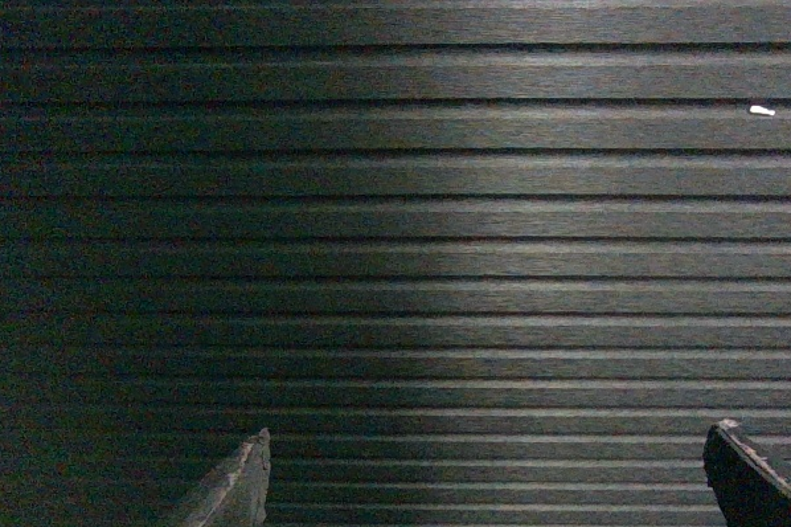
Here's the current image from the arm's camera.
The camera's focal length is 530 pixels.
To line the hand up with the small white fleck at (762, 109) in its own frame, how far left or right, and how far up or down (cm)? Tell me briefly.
Shift 14.2 cm to the right and 3.5 cm up.
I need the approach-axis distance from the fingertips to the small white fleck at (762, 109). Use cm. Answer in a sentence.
Projected onto the approach axis, the distance from the fingertips to the small white fleck at (762, 109) comes to 19.0 cm.
